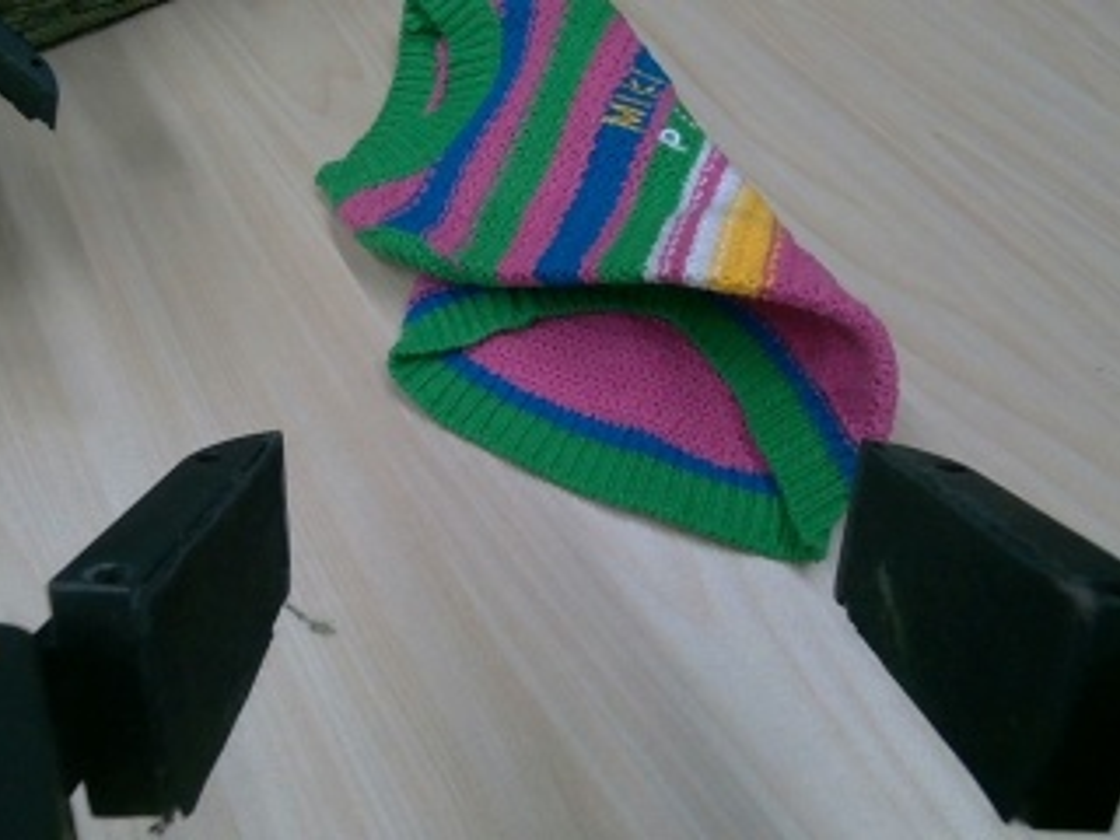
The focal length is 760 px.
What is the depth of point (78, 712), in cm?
6.6
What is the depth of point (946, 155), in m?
0.28
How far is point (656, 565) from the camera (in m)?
0.22
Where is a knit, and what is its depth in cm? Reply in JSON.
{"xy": [635, 344], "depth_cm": 24.3}
